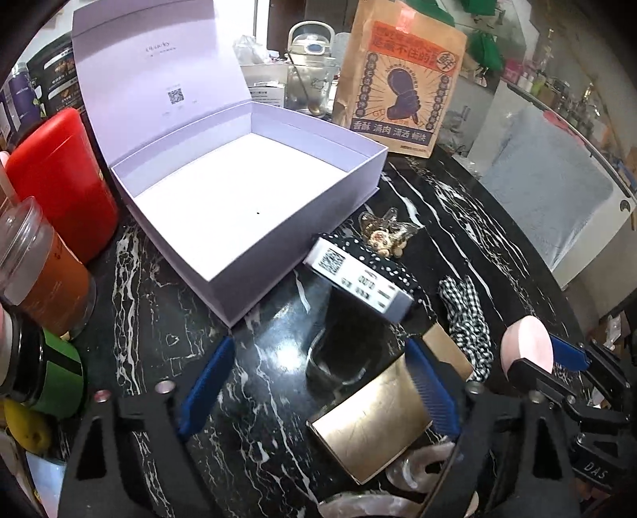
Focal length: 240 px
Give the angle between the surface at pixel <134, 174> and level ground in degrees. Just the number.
87

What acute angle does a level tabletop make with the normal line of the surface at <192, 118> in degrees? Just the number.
25

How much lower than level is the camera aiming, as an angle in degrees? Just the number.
53

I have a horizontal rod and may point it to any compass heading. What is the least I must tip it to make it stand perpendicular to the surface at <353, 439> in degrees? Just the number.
89

